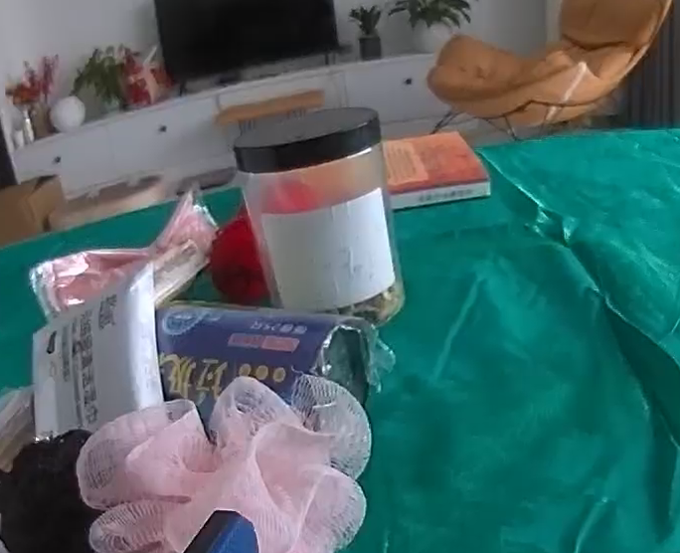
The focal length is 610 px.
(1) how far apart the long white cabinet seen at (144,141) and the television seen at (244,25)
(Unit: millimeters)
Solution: 727 millimeters
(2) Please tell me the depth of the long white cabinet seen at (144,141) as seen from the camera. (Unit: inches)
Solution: 113.8 inches
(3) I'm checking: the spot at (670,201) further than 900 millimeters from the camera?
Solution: no
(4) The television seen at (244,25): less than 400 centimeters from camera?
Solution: yes
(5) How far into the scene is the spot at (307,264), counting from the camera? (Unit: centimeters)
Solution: 33.8 centimeters
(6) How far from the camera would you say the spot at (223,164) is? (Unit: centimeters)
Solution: 291.7 centimeters
